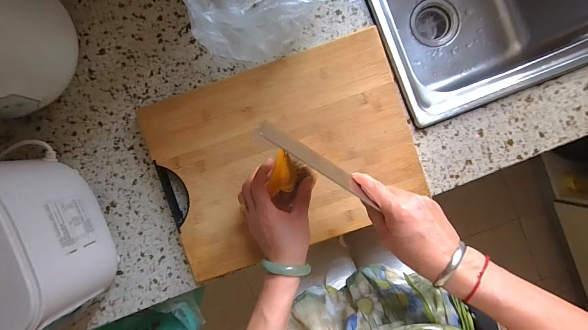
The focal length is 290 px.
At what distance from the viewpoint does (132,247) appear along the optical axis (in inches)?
19.56

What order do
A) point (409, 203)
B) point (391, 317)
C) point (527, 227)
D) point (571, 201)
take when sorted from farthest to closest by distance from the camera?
point (527, 227)
point (571, 201)
point (391, 317)
point (409, 203)

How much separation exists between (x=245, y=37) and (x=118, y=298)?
0.478 m

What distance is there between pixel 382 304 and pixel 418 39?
1.935 feet

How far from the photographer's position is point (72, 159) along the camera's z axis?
492 millimetres

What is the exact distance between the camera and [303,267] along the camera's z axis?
15.09 inches

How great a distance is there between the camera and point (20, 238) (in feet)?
1.106

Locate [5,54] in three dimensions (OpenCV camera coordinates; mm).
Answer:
(-349, -134, 357)

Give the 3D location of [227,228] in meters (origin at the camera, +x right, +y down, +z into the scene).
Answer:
(-0.106, 0.102, 0.469)

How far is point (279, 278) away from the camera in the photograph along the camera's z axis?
368 millimetres

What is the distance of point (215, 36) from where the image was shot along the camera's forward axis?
431 mm

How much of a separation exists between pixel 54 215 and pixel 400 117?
0.506m

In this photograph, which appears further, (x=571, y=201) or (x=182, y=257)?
(x=571, y=201)

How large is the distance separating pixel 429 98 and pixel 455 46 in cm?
29.3

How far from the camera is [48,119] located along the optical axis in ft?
1.615

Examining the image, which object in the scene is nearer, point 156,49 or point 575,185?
point 156,49

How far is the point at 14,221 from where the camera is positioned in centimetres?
33.7

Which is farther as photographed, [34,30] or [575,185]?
[575,185]

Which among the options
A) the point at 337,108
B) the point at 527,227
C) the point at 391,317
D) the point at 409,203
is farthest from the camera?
the point at 527,227

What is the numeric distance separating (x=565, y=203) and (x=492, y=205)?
250 millimetres

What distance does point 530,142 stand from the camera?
481 millimetres

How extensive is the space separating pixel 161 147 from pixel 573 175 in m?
1.374

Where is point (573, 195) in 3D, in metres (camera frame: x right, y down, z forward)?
(1.037, 0.112, 1.095)
